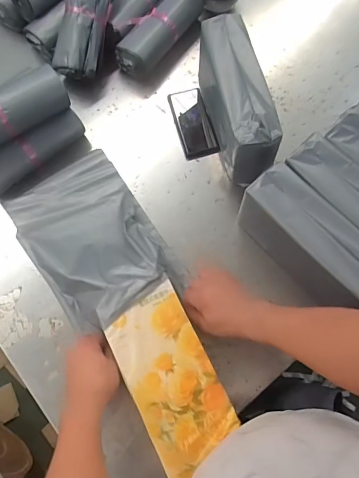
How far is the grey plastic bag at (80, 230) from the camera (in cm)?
68.8
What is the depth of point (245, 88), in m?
0.705
